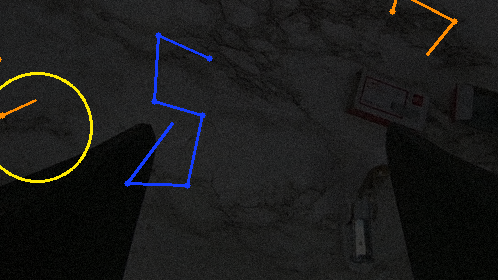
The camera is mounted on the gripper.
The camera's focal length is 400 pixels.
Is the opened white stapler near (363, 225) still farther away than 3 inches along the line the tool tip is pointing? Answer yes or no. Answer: no
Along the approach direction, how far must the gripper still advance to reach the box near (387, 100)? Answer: approx. 5.2 inches
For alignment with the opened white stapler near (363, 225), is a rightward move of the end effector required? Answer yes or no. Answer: yes
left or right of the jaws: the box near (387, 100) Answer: right
